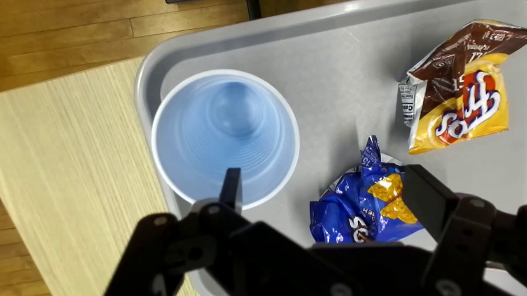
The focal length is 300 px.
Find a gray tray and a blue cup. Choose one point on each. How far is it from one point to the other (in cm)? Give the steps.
Gray tray: pixel (334, 52), depth: about 29.3 cm
Blue cup: pixel (225, 126), depth: about 30.6 cm
Gap in the image plane: about 12.9 cm
Depth gap = 30.6 - 29.3 = 1.3 cm
Straight-line distance = sqrt(gap in the image plane^2 + depth gap^2) = sqrt(12.9^2 + 1.3^2) = 13.0 cm
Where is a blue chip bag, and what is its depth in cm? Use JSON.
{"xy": [359, 214], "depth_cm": 29.3}
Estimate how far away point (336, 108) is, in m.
0.306
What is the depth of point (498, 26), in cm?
24.3
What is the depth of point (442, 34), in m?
0.292
